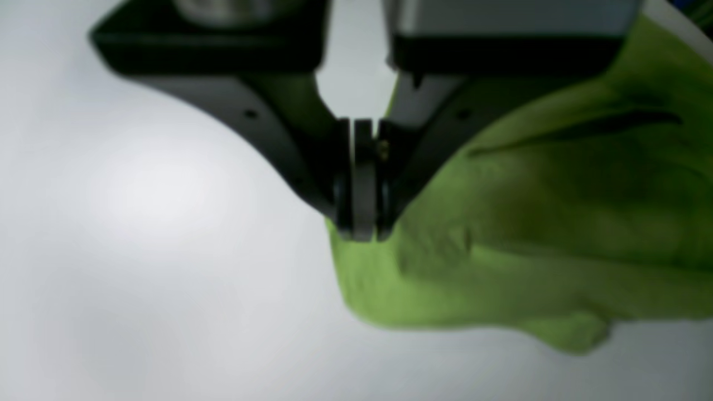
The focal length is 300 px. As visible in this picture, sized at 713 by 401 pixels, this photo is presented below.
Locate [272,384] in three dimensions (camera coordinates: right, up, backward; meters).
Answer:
(-0.062, -0.136, -0.223)

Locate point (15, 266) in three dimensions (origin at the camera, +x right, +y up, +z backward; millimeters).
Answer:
(-267, -52, -228)

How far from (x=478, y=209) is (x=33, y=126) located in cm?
35.9

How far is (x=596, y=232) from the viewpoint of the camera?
0.229m

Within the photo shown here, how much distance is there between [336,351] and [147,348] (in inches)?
5.50

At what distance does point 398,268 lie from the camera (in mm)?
228

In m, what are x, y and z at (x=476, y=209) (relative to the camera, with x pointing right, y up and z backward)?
(0.093, -0.007, -0.232)

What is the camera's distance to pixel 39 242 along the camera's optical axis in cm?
22.9

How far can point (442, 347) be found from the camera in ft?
0.737

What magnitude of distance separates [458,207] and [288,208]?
13.3 centimetres

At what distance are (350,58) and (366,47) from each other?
0.016m

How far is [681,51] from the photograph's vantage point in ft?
0.765

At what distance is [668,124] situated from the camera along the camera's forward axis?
23.2 cm

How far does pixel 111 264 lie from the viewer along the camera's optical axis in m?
0.229

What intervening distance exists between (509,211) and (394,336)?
0.427 feet

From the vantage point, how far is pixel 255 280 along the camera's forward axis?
22.8 centimetres

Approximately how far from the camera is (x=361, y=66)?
0.788 feet

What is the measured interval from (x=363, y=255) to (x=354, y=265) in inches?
0.41
